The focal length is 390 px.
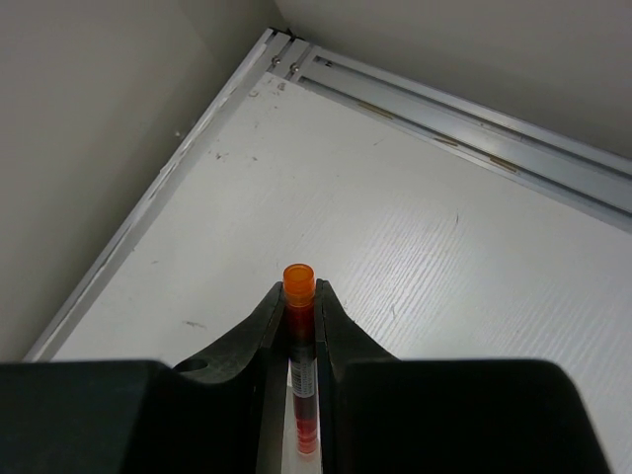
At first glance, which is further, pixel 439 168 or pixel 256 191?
pixel 256 191

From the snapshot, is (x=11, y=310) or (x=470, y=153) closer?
(x=470, y=153)

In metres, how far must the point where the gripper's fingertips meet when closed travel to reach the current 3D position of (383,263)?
0.193

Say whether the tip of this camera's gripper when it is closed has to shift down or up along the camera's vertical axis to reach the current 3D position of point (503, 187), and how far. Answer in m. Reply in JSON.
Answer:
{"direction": "up", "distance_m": 0.063}

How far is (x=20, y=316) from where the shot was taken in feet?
1.405

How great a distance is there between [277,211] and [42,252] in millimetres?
261

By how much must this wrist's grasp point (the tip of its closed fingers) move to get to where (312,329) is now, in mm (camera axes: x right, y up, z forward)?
(4, -9, -25)

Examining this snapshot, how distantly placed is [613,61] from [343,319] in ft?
0.929

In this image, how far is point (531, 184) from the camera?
0.323m

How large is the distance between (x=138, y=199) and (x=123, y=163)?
5.6 cm

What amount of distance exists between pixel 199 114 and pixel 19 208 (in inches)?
8.75

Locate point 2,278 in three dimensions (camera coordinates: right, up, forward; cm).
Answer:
(-32.1, -4.0, 39.3)

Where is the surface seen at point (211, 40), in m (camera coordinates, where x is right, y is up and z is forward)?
(-0.122, 0.229, 0.445)

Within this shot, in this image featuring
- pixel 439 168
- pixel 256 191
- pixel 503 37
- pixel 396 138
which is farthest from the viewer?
pixel 256 191

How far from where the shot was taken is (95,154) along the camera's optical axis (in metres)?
0.407

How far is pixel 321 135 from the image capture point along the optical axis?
0.391 m

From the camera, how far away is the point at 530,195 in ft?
1.022

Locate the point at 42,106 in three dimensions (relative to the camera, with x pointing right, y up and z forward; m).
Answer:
(-0.246, 0.120, 0.345)

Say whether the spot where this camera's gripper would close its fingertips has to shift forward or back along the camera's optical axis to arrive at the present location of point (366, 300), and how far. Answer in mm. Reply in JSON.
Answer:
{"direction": "forward", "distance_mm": 178}

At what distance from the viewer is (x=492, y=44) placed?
307 millimetres

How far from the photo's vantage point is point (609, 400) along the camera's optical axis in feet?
0.841

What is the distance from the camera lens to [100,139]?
0.402 metres

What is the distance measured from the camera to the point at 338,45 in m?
0.443

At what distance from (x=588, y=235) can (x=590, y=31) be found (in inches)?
5.53

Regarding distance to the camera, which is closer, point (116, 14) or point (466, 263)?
point (466, 263)

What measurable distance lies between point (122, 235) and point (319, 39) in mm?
320

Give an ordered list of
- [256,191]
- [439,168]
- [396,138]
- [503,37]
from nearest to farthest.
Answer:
1. [503,37]
2. [439,168]
3. [396,138]
4. [256,191]
